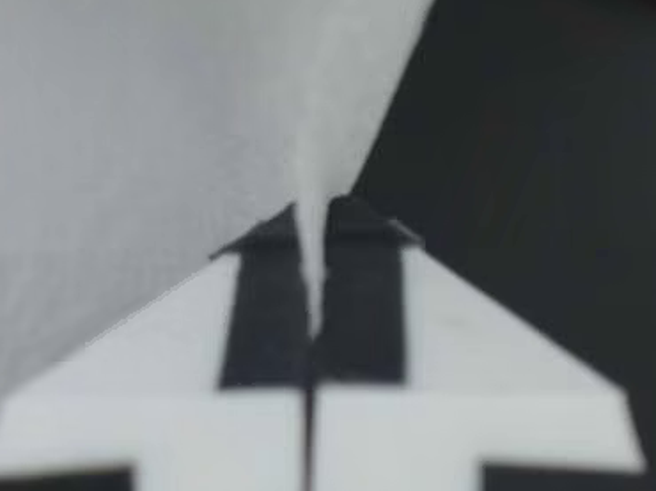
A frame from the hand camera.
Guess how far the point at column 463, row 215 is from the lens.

335 millimetres

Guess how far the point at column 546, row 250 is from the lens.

335 millimetres

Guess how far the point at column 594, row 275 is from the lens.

335 millimetres

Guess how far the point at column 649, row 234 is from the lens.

353 millimetres

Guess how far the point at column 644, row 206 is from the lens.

361 millimetres

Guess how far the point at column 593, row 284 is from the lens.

332 millimetres

